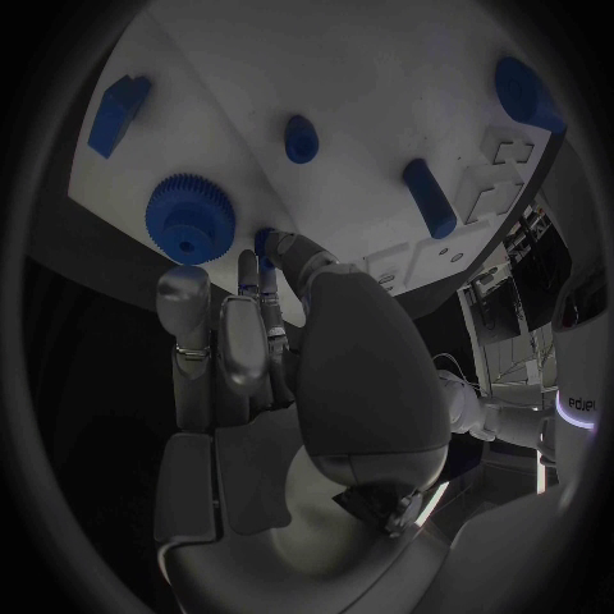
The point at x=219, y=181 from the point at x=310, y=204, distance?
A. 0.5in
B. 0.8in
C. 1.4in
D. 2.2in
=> D
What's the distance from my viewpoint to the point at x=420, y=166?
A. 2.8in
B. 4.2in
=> A
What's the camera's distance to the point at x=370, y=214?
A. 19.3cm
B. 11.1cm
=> B
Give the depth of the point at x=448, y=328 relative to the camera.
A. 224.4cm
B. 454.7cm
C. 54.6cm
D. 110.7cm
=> D
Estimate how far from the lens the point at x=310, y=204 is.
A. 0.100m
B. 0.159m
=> A
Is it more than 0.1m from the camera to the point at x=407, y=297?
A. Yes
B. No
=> A
